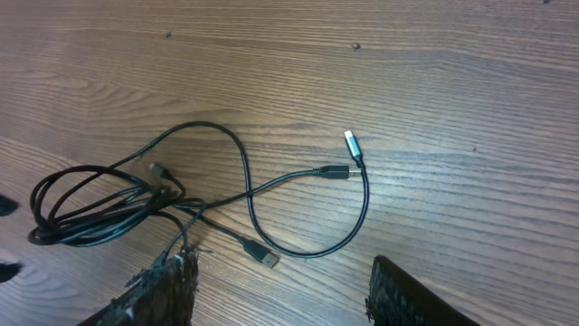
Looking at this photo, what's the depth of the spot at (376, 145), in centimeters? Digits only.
30.1
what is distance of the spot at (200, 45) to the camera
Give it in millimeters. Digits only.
398
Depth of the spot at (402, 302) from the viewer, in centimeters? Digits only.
7.0
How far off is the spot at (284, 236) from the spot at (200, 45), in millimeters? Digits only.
278
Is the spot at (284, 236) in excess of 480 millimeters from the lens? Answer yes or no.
no
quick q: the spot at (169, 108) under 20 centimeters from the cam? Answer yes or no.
no
